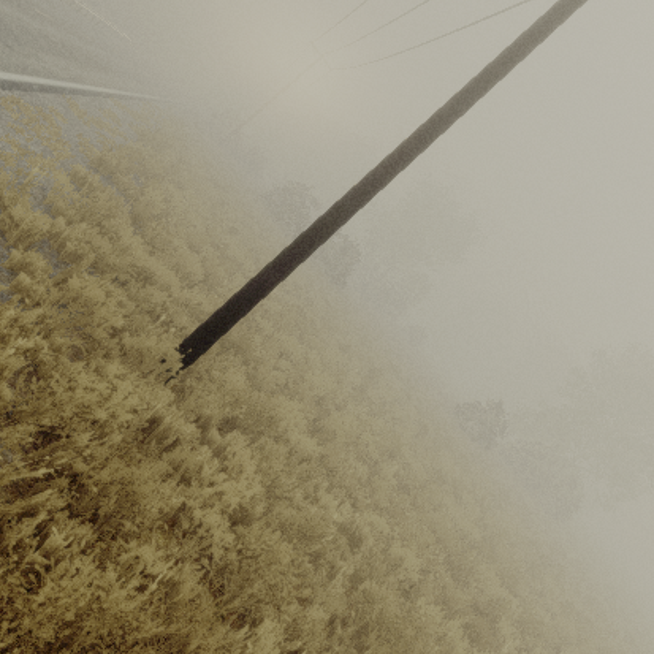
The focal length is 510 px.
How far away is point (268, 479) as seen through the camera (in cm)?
652

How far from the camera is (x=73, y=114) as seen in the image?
1337cm

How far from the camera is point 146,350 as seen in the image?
6208 mm

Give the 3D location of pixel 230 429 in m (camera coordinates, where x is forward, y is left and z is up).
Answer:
(7.36, 1.26, -1.37)

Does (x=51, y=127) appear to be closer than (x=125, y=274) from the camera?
No

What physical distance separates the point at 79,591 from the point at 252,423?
4338 millimetres

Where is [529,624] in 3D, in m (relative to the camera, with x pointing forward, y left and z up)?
(9.90, -3.96, -5.69)

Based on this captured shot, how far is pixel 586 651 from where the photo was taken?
11.7 metres

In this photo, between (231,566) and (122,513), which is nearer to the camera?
(122,513)

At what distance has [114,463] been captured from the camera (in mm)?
4317

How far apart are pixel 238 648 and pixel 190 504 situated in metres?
1.31

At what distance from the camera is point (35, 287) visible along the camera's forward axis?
18.7 feet

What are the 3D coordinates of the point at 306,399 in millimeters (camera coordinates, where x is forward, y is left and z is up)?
(9836, 315, -1323)

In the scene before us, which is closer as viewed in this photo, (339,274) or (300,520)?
(300,520)

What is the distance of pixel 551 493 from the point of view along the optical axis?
31042 mm

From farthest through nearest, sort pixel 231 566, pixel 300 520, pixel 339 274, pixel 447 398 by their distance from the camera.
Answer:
pixel 447 398 > pixel 339 274 > pixel 300 520 > pixel 231 566

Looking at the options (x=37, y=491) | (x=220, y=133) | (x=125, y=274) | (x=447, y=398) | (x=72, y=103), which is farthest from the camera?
(x=220, y=133)

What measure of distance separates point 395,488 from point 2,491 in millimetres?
8050

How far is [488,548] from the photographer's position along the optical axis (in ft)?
37.5

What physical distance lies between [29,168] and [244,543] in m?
6.85
